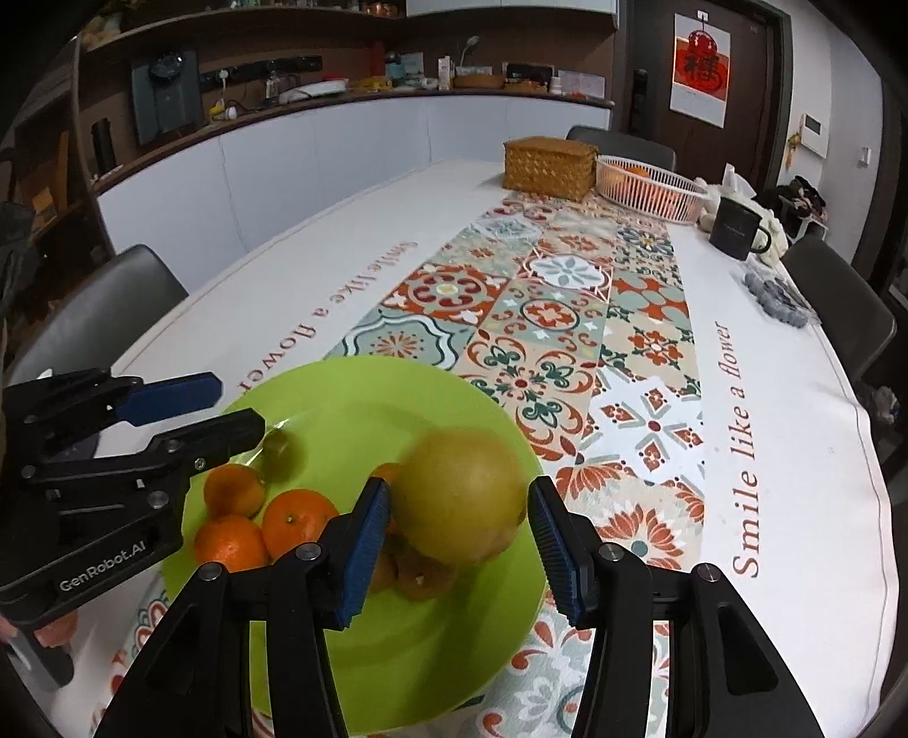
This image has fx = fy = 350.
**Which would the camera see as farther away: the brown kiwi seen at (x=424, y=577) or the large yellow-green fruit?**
The brown kiwi

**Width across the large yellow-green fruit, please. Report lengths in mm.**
45 millimeters

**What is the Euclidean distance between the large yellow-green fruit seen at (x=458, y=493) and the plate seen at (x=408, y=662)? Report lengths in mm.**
86 millimeters

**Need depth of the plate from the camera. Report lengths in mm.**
114 millimeters

